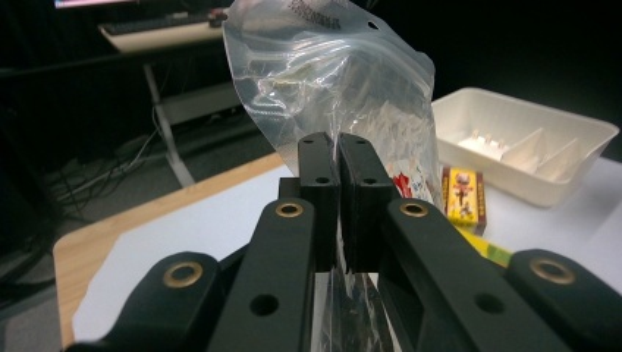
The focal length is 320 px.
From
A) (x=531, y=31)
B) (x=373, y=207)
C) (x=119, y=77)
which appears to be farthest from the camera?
(x=119, y=77)

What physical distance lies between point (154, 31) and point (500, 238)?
1386 mm

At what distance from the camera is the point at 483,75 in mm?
748

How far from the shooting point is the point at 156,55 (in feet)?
3.520

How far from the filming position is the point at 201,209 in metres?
0.476

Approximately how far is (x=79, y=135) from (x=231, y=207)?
5.938 feet

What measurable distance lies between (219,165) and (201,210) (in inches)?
55.16

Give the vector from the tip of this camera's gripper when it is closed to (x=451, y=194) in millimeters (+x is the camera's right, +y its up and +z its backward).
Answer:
(194, -30, -344)

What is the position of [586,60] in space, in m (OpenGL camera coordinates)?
(0.506, 0.213, -0.581)

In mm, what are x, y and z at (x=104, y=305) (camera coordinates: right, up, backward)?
(-225, -141, -344)

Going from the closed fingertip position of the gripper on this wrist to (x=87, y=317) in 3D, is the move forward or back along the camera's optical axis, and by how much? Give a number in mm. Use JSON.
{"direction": "forward", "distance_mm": 226}

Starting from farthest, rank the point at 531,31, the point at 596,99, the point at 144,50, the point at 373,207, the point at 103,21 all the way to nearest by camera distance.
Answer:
the point at 103,21, the point at 144,50, the point at 531,31, the point at 596,99, the point at 373,207

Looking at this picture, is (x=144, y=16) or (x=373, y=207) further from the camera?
(x=144, y=16)

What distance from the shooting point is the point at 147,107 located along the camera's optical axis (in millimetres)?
1912

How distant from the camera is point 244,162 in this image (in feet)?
6.009

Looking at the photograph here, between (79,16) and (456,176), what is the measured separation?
1.826 metres

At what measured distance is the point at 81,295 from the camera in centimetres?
37.1

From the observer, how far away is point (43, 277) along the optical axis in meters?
1.216

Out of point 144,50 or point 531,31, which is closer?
point 531,31

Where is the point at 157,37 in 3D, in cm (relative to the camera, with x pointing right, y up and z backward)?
(-57.3, 52.0, -118.3)

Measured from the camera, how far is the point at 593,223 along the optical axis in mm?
428

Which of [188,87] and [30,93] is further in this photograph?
[188,87]

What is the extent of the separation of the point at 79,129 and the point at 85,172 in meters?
0.243

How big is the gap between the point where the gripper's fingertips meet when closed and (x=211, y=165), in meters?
1.809

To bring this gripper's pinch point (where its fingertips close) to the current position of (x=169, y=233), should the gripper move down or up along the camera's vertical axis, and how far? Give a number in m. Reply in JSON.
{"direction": "down", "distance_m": 0.083}

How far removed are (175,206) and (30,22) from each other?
1572 mm

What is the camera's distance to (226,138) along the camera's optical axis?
6.808ft
